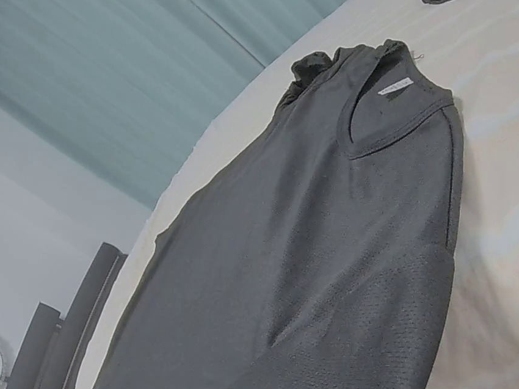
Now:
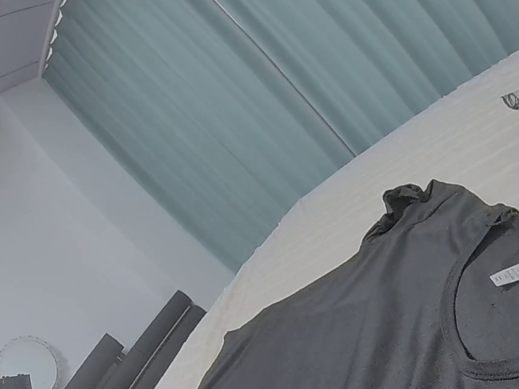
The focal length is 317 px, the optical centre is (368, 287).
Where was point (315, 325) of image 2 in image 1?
[232, 192]
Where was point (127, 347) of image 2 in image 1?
[63, 312]
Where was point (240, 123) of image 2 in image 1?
[144, 52]
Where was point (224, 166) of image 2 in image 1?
[131, 101]
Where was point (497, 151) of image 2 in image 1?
[394, 21]
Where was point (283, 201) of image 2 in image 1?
[198, 128]
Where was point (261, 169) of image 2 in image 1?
[171, 97]
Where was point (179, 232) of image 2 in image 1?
[95, 181]
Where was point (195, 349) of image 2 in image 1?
[128, 276]
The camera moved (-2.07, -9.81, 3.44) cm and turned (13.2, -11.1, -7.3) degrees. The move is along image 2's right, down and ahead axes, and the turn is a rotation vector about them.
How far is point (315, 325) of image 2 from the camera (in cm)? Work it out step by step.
Same point in image 1: (232, 192)
Lens distortion: too large to triangulate
Depth by eye ≈ 41.2 cm
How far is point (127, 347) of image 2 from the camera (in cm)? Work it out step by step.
Same point in image 1: (63, 312)
Lens distortion: too large to triangulate
Depth by eye ≈ 199.0 cm
